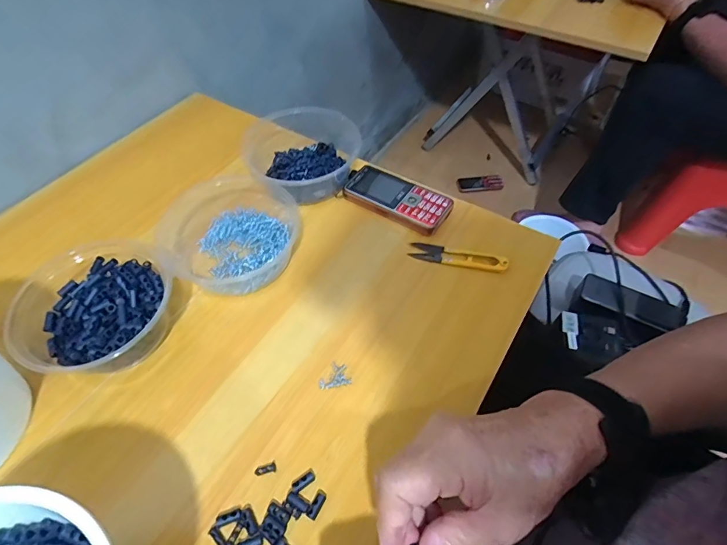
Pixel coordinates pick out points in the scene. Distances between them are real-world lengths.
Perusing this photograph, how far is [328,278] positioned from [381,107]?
1028mm

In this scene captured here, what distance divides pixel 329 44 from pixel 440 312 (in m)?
0.90

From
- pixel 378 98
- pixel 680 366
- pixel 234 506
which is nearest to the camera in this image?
pixel 680 366

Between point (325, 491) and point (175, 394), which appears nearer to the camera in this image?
point (325, 491)

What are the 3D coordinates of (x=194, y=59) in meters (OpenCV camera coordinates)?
(-0.270, -0.341, 0.670)

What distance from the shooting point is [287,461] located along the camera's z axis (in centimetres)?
34.4

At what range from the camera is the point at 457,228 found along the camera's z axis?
1.581 ft

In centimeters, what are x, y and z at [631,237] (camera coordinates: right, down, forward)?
(70.2, -9.2, 110.7)

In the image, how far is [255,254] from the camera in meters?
0.47

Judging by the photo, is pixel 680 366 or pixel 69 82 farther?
pixel 69 82

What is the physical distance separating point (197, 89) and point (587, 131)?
49.86 inches

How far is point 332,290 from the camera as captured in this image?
1.443 feet

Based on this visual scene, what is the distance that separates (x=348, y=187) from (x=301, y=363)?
23.3cm

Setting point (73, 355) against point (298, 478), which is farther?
point (73, 355)

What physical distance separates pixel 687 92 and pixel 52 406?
1056 mm

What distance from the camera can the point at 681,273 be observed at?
1.08 m

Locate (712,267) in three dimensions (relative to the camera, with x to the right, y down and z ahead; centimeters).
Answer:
(87.6, -1.2, 106.0)

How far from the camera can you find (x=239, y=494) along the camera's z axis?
0.33 metres

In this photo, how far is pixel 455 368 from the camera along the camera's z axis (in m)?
0.39

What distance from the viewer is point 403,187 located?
20.25 inches

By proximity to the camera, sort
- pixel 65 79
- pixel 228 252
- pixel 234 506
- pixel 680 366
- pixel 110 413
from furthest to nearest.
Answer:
pixel 65 79 → pixel 228 252 → pixel 110 413 → pixel 234 506 → pixel 680 366

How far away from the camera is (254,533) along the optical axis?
1.023 ft

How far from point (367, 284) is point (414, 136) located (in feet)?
3.76
